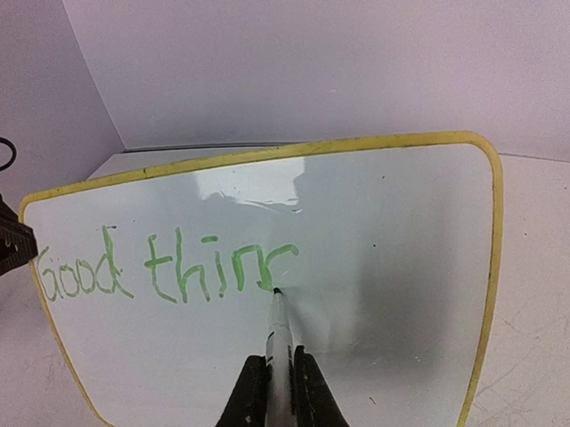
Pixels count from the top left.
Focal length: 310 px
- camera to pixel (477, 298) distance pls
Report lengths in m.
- 0.127 m
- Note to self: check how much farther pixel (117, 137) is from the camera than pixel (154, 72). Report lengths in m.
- 0.203 m
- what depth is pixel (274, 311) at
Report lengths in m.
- 0.134 m
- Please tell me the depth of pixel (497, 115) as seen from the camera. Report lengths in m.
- 0.407 m
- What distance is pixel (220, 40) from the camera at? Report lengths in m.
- 0.508 m
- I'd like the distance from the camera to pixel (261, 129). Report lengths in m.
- 0.621 m
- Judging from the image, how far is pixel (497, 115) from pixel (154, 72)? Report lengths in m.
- 0.696 m
